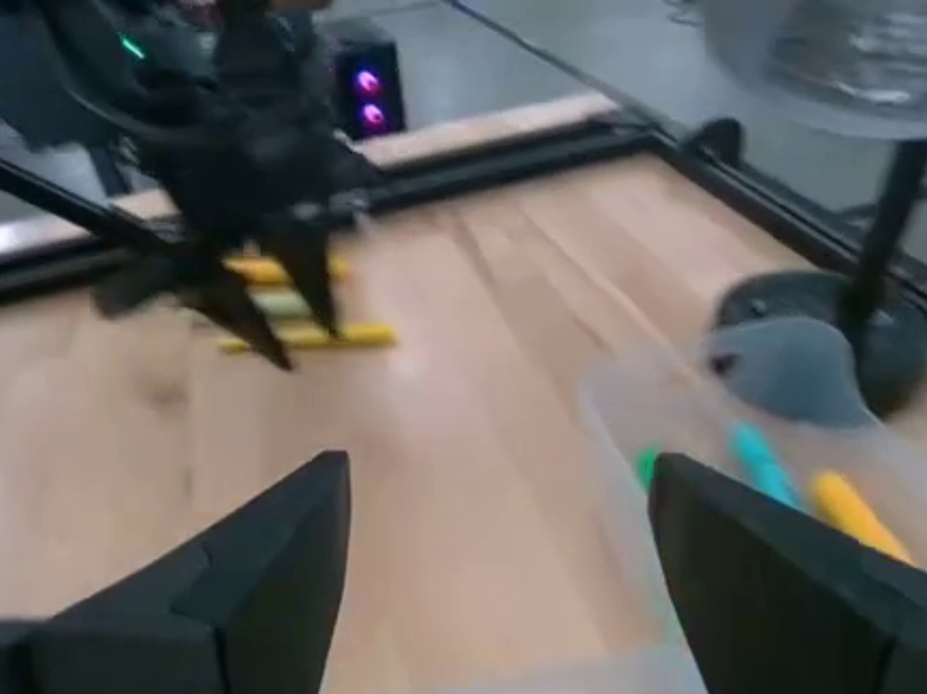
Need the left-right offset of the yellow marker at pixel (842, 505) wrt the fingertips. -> Right by 0.205 metres.
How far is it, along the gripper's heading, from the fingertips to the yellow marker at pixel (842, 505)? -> 0.207 metres.
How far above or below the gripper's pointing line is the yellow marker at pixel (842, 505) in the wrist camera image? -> Down by 0.125 metres.
